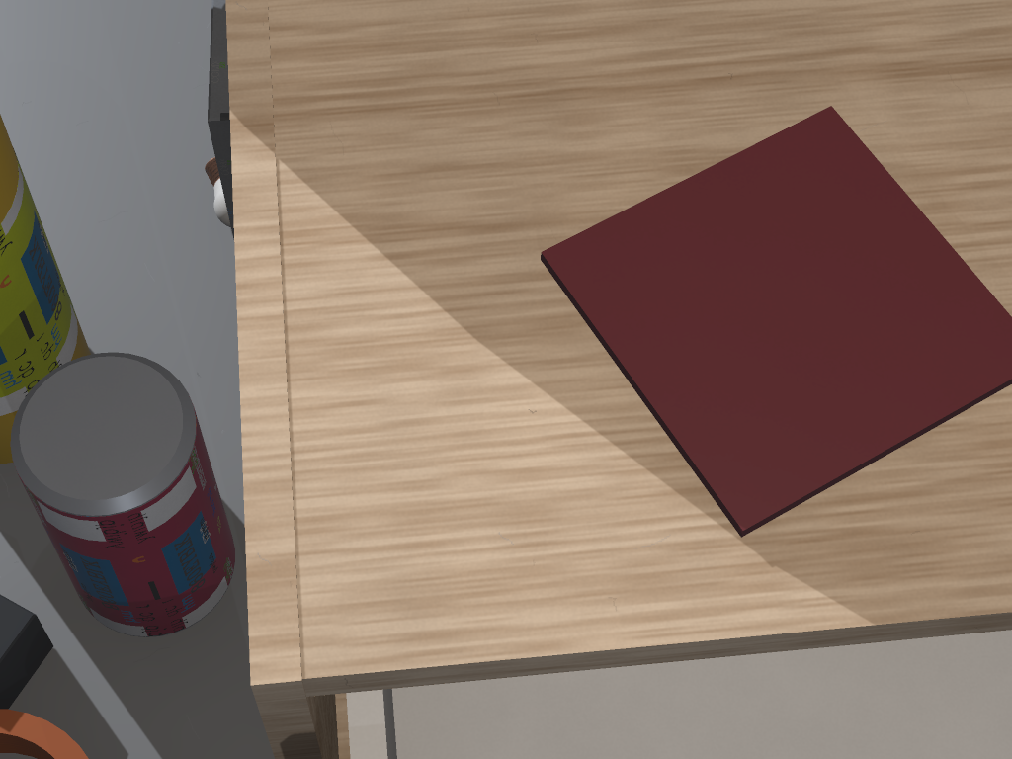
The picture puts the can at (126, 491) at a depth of 661 mm.
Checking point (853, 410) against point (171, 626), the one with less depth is point (853, 410).
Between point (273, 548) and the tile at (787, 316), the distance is 124 mm.
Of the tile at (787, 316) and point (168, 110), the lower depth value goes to the tile at (787, 316).
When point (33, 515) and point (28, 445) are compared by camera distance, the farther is point (33, 515).
